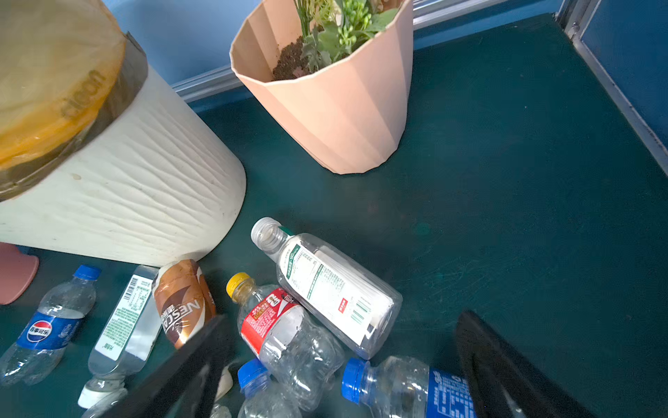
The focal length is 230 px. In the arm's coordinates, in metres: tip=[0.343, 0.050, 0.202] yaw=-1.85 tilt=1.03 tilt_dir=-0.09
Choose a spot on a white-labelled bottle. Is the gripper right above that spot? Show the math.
White-labelled bottle: at (353, 302)
Where the gripper would land: (383, 333)
Offset right in the image: about -0.021 m
Offset up in the image: about 0.024 m
Image right, in the arm's axes = (cos(yaw), sin(yaw)) = (cos(-1.85), sin(-1.85)) = (-0.276, -0.961)
Image up, in the arm's axes = (-sin(yaw), cos(yaw)) = (0.961, -0.276)
Move = offset right * image right + offset up * image up = -0.021 * (-0.276, -0.961) + 0.024 * (0.961, -0.276) = (0.029, 0.014) m
Goal = tip + move = (0.343, 0.050) + (0.029, 0.014) = (0.372, 0.064) m
Distance to move = sqrt(0.029^2 + 0.014^2) = 0.032 m
Lined up (within 0.02 m)? 0.032 >= 0.02, so no
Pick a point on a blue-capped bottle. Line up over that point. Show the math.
Blue-capped bottle: at (404, 389)
Where the gripper would land: (383, 333)
Offset right in the image: about 0.014 m
Offset up in the image: about -0.037 m
Image right, in the arm's axes = (cos(yaw), sin(yaw)) = (cos(-1.85), sin(-1.85)) = (-0.276, -0.961)
Image up, in the arm's axes = (-sin(yaw), cos(yaw)) = (0.961, -0.276)
Move = offset right * image right + offset up * image up = 0.014 * (-0.276, -0.961) + (-0.037) * (0.961, -0.276) = (-0.039, -0.003) m
Goal = tip + move = (0.343, 0.050) + (-0.039, -0.003) = (0.304, 0.047) m
Distance to move = sqrt((-0.039)^2 + (-0.003)^2) = 0.039 m
Lined up before moving (within 0.02 m)? 0.039 >= 0.02, so no
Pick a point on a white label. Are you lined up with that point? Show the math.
White label: at (110, 346)
Where the gripper would land: (383, 333)
Offset right in the image: about -0.355 m
Offset up in the image: about -0.007 m
Image right, in the arm's axes = (cos(yaw), sin(yaw)) = (cos(-1.85), sin(-1.85)) = (-0.276, -0.961)
Image up, in the arm's axes = (-sin(yaw), cos(yaw)) = (0.961, -0.276)
Move = offset right * image right + offset up * image up = -0.355 * (-0.276, -0.961) + (-0.007) * (0.961, -0.276) = (0.091, 0.343) m
Goal = tip + move = (0.343, 0.050) + (0.091, 0.343) = (0.434, 0.393) m
Distance to move = sqrt(0.091^2 + 0.343^2) = 0.355 m
Lined up (within 0.02 m)? 0.355 >= 0.02, so no
